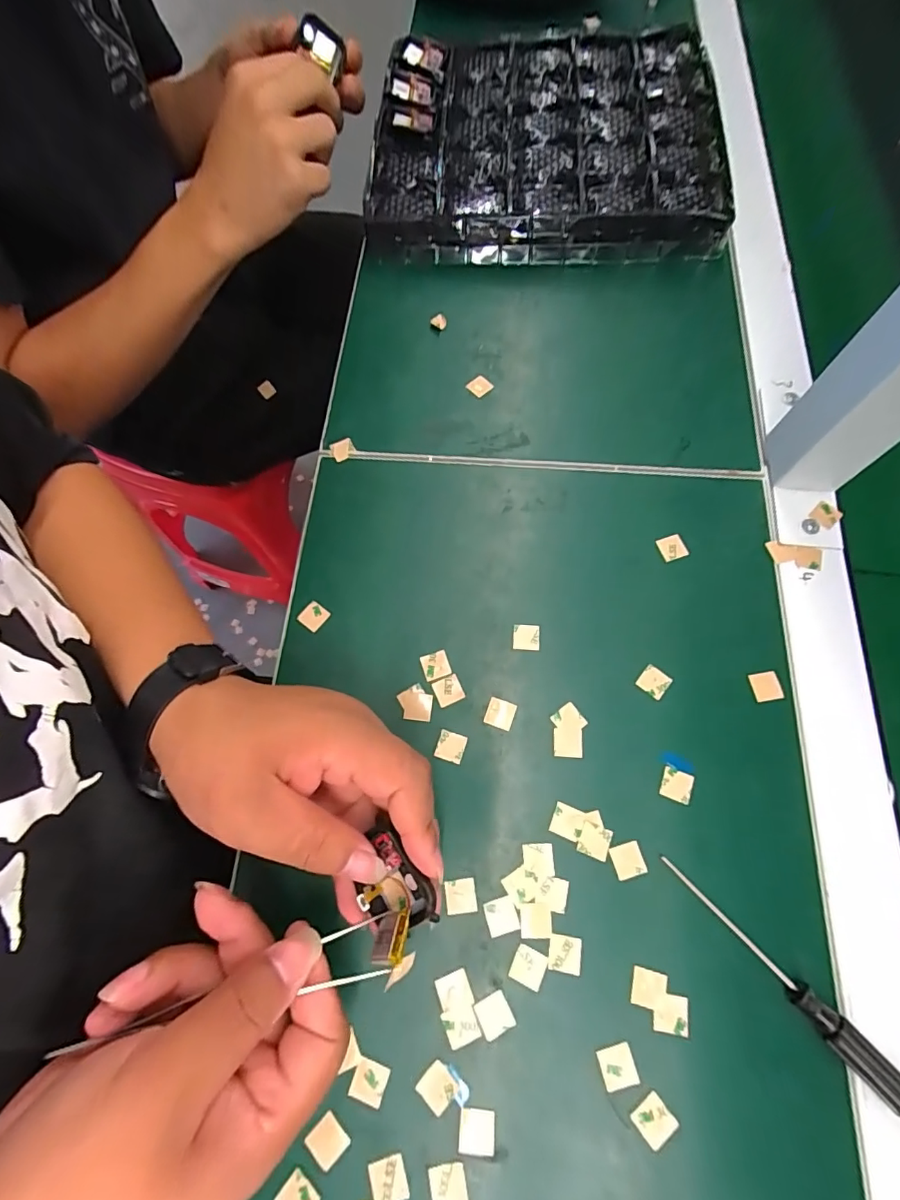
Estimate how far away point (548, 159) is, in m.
0.412
